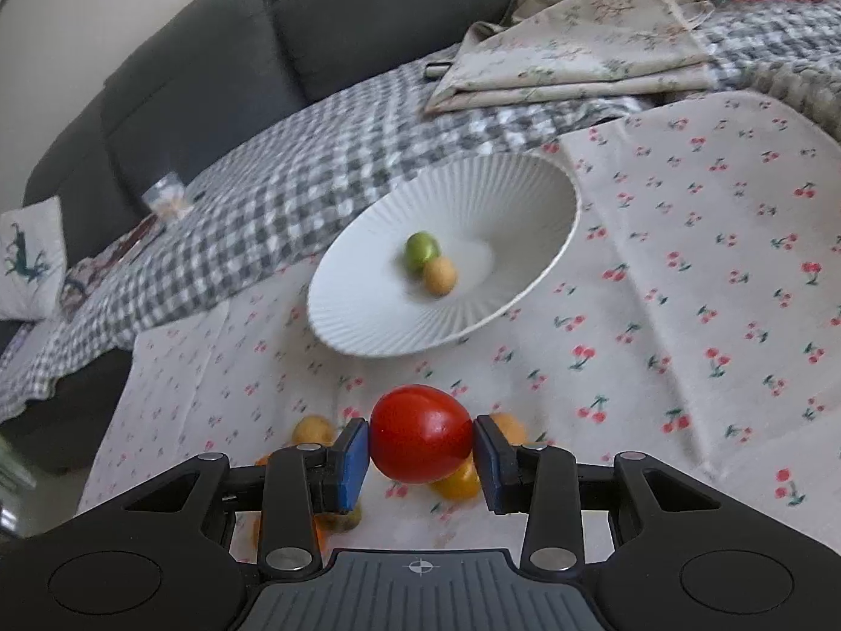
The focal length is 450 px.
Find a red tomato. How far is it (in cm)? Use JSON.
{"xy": [422, 433], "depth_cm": 13.2}
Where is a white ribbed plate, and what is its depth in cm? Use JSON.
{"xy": [482, 203], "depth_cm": 36.6}
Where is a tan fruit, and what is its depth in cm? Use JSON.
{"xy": [441, 276], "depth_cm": 32.5}
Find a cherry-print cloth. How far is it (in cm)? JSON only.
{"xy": [724, 276], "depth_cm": 22.8}
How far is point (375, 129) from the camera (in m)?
0.504
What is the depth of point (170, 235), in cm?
62.3
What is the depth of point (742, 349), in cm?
19.5
